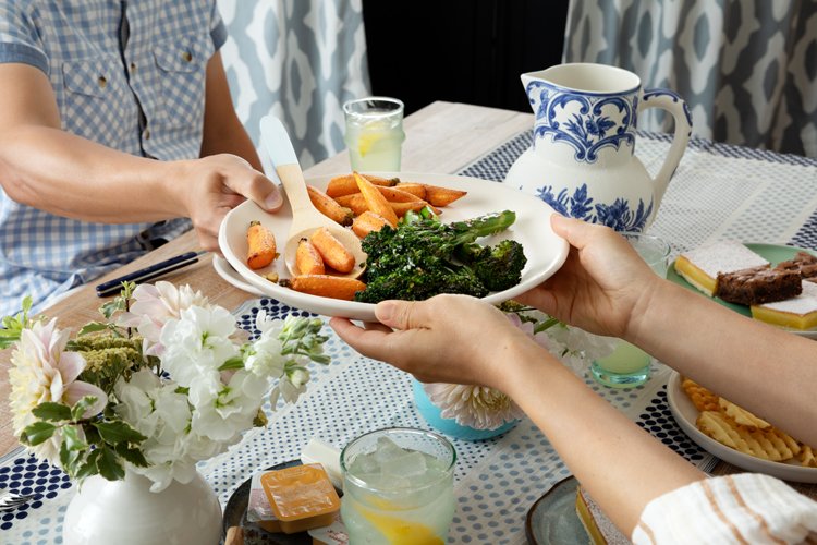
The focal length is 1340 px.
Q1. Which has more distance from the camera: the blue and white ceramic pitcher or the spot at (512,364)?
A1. The blue and white ceramic pitcher.

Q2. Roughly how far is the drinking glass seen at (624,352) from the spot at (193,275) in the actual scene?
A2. 0.50 metres.

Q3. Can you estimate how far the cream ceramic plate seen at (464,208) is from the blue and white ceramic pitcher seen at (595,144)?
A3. 0.16 metres.

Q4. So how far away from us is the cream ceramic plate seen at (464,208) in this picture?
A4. 1.35 metres.

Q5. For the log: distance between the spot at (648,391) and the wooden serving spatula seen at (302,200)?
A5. 0.39 metres.

